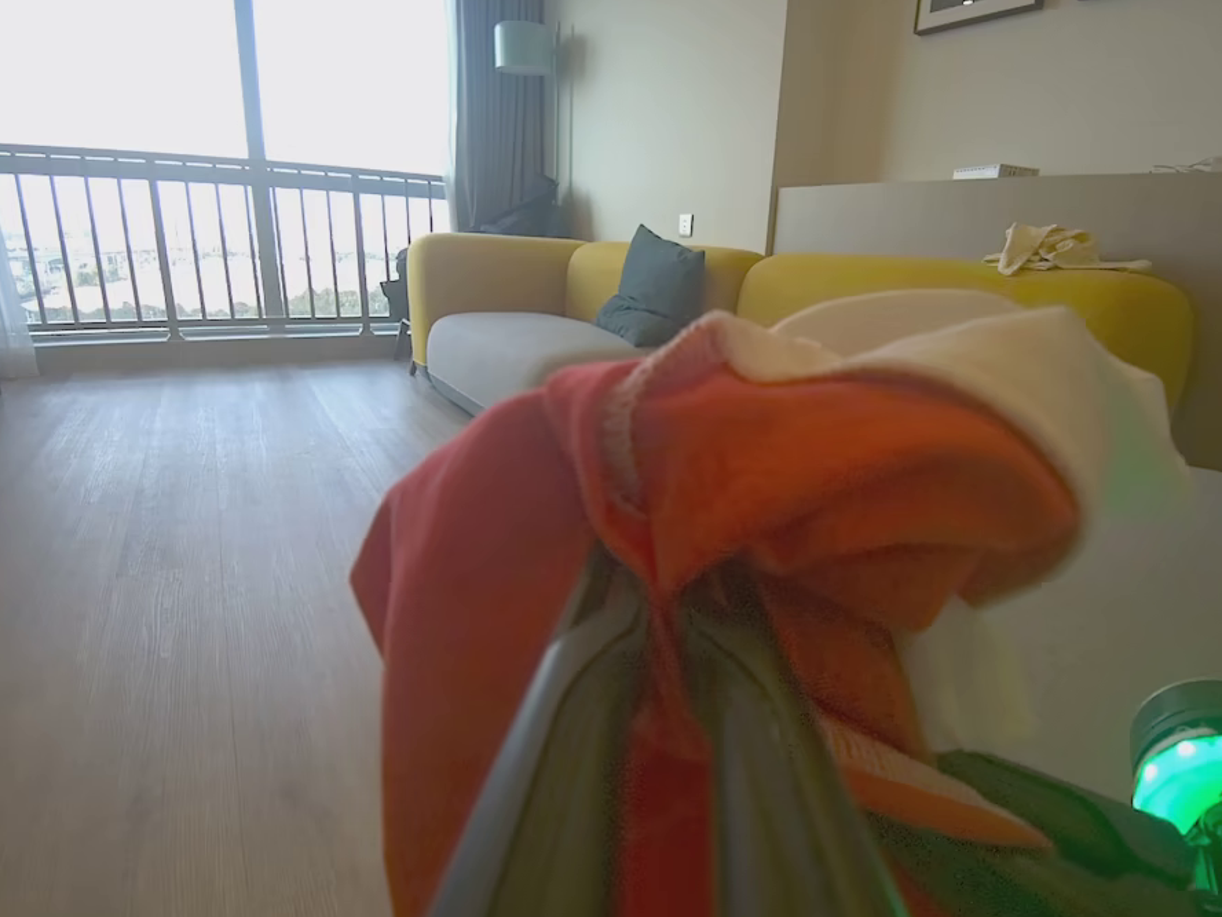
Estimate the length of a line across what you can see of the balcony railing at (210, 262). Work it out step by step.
Physical size ≈ 75.3 cm
Endpoints: (207, 327), (216, 157)
Apparent size = √((216 − 207)² + (327 − 157)²) = 170 px
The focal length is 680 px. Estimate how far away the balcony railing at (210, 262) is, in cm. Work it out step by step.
Depth = focal length × physical size / apparent size = 680 × 75.3 / 170 = 301.2 cm
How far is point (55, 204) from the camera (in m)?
2.632
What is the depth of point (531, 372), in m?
1.890
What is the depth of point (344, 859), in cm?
73.5
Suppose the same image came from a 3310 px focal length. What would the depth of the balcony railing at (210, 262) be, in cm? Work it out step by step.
Depth = focal length × physical size / apparent size = 3310 × 75.3 / 170 = 1466.1 cm
